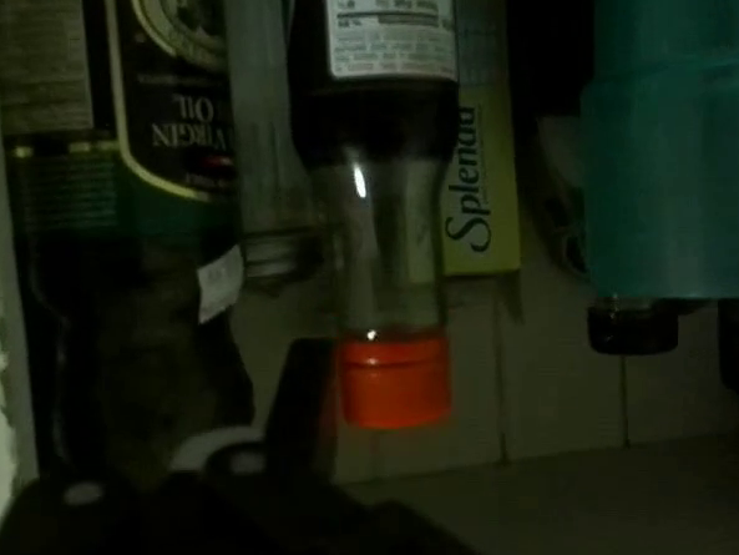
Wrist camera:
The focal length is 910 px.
Which of these is closer to the viewer: the surface at (96, 178) or the surface at (712, 525)? surface at (96, 178)
Say how far the surface at (717, 419) is from the surface at (337, 255). Give it in cm. Just the number. 45.8
is the surface at (69, 53) more distant from the lens than the surface at (717, 419)
(Y/N) N.
